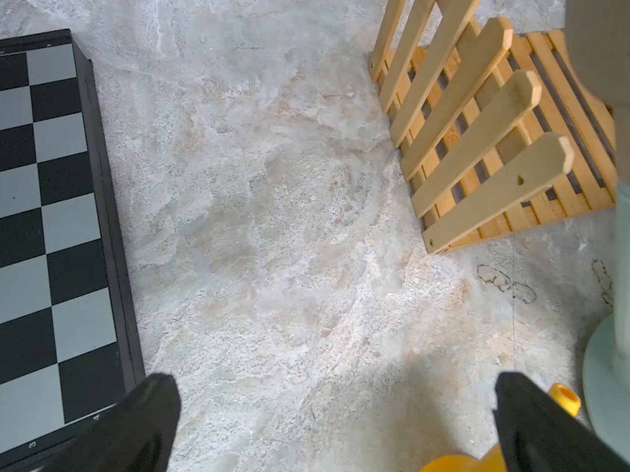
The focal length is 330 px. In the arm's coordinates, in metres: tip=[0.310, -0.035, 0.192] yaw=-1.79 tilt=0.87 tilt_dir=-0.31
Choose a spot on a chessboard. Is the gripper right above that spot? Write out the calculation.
Chessboard: at (4, 347)
Where the gripper would land: (312, 364)
Gap right in the picture ≈ -0.202 m
Gap up in the picture ≈ 0.012 m
Picture right, in the arm's axes = (cos(yaw), sin(yaw)) = (cos(-1.79), sin(-1.79)) = (-0.217, -0.976)
Picture up, in the arm's axes = (-sin(yaw), cos(yaw)) = (0.976, -0.217)
Move = gap right * picture right + gap up * picture up = -0.202 * (-0.217, -0.976) + 0.012 * (0.976, -0.217) = (0.056, 0.195) m
New position = tip + move = (0.310, -0.035) + (0.056, 0.195) = (0.366, 0.160) m
Distance to move = sqrt(0.056^2 + 0.195^2) = 0.203 m
Lined up (within 0.02 m)? 0.203 >= 0.02, so no
